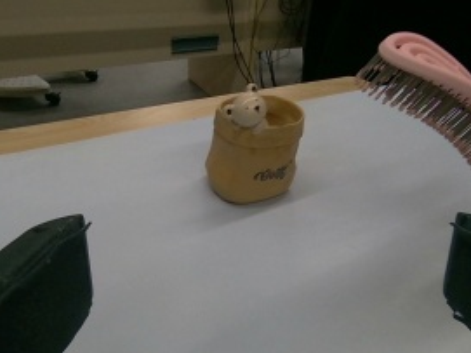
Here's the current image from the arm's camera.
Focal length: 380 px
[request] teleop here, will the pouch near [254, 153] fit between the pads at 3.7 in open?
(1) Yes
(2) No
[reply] 1
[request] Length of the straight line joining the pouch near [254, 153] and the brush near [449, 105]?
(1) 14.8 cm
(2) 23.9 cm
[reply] 1
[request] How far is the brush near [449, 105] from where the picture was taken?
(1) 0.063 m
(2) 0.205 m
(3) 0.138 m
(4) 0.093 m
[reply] 2
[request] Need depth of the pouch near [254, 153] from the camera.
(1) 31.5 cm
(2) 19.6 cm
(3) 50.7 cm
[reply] 1
